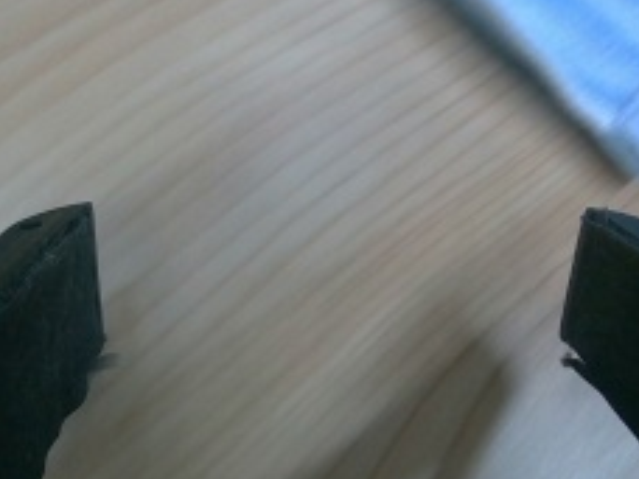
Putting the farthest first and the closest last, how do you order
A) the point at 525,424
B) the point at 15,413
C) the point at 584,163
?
the point at 584,163, the point at 525,424, the point at 15,413

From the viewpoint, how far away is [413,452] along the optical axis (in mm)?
108

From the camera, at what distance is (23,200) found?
0.114m

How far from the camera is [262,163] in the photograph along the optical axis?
122 mm

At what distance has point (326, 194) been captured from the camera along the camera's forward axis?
0.123m

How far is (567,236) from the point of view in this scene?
13.1 cm

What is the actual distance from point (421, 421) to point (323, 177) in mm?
50

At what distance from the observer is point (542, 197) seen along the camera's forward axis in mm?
130

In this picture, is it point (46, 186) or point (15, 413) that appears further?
point (46, 186)

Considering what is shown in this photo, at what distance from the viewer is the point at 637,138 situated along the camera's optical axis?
13.7 centimetres

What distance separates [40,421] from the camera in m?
0.074

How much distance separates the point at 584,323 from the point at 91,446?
0.267 feet

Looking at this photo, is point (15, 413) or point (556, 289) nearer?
point (15, 413)

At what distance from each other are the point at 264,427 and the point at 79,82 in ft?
0.261

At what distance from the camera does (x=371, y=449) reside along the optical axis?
108mm

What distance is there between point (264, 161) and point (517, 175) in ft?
0.174

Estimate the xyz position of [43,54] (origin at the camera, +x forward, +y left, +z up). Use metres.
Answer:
(0.126, 0.060, 0.040)

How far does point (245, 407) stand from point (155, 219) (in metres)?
0.039

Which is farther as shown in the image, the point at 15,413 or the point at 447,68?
the point at 447,68

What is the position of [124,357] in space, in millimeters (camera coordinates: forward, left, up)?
(107, 35, -21)

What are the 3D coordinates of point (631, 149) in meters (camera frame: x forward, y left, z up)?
(0.137, -0.068, 0.020)

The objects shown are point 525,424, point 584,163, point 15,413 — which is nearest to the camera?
point 15,413

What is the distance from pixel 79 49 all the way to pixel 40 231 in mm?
64
